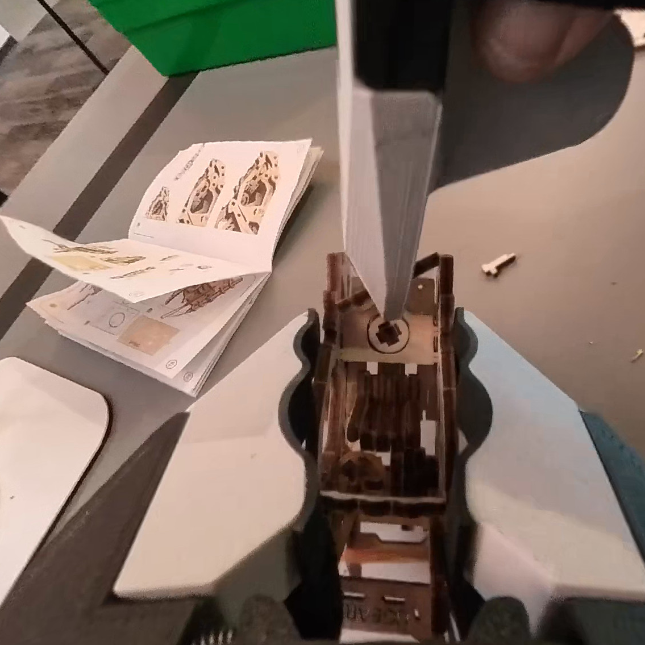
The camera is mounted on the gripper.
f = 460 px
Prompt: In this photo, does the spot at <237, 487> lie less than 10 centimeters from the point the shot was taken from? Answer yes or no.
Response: Yes

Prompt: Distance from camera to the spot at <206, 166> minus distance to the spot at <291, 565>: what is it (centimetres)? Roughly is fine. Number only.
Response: 30

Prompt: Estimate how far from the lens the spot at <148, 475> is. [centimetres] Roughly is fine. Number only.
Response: 8

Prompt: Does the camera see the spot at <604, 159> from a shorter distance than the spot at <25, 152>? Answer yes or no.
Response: Yes

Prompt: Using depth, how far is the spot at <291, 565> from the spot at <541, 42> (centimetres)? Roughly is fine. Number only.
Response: 9

